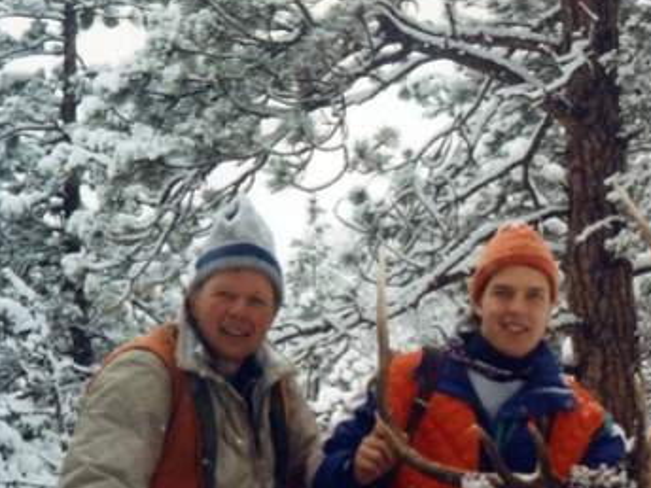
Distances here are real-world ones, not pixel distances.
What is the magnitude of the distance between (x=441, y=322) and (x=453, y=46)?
4.50 feet

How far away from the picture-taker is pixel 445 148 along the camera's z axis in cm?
500

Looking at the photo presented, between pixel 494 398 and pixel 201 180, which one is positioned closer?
pixel 494 398

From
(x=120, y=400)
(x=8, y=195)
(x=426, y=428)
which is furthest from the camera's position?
(x=8, y=195)

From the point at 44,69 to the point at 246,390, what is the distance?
2393 millimetres

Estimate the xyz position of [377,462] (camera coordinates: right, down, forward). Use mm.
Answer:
(140, 594, 2538)

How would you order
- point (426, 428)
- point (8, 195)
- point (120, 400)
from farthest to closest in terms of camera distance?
point (8, 195) → point (426, 428) → point (120, 400)

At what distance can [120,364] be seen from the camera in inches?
88.9

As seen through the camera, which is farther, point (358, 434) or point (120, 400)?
point (358, 434)

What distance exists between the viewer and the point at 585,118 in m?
4.47

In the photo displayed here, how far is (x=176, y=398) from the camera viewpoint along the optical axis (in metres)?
2.23

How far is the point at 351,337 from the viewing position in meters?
4.72

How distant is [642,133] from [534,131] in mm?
669

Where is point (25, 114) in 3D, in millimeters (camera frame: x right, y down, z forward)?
(-1224, -523, 4241)

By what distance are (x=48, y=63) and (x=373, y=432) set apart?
248 cm

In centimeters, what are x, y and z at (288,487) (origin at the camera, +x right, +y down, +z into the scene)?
(-10, 69, 268)

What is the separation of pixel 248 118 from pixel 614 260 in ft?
6.08

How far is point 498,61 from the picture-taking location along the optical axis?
15.2ft

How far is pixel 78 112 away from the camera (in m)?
4.45

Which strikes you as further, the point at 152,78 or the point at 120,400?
the point at 152,78

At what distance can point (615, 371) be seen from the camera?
4.33m

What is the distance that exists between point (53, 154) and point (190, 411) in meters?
2.40

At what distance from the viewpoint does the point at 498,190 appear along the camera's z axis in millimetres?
5648
